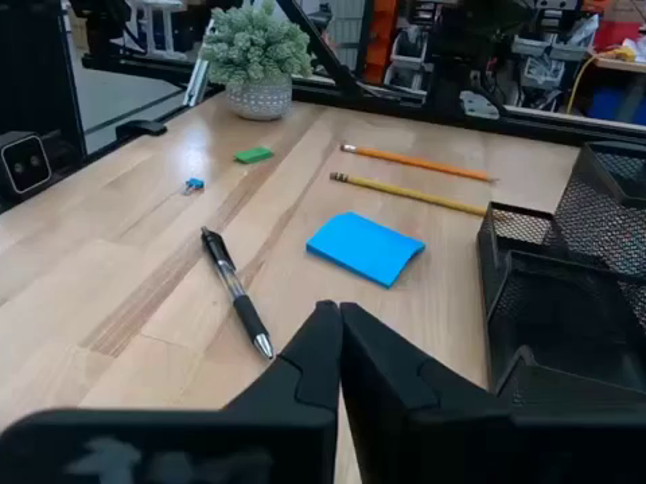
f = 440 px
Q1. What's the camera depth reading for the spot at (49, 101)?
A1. 77.4in

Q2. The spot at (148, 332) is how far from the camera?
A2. 10.4in

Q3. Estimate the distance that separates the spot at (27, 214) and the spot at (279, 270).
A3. 9.0in

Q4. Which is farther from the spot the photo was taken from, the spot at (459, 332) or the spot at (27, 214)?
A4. the spot at (27, 214)

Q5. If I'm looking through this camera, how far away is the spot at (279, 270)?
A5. 13.1in

